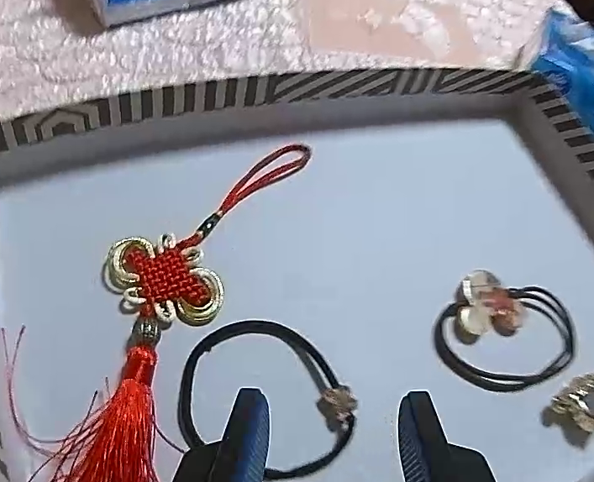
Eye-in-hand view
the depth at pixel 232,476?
It's 87 mm away.
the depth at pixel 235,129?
It's 260 mm away.
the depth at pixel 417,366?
It's 212 mm away.
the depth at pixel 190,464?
It's 93 mm away.
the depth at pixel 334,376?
It's 202 mm away.
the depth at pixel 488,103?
It's 313 mm away.
